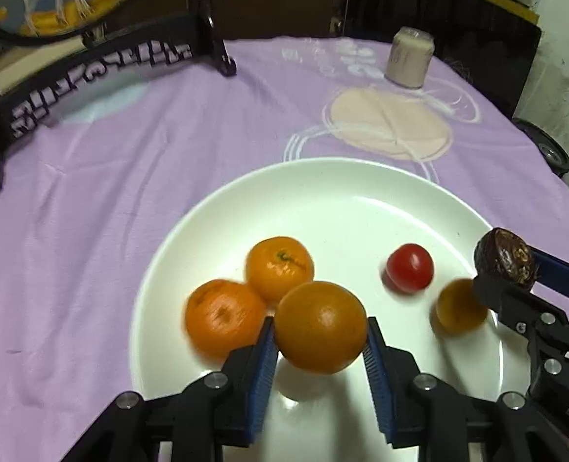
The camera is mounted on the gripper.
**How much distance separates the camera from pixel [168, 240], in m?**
I'd estimate 0.174 meters.

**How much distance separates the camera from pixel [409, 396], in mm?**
Approximately 67 millimeters.

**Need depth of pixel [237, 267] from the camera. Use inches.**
Depth: 7.6 inches.

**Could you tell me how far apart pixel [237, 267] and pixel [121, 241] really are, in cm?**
Around 9.9 centimeters.

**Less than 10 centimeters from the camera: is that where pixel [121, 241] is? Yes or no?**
no

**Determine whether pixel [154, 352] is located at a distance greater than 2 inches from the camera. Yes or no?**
yes

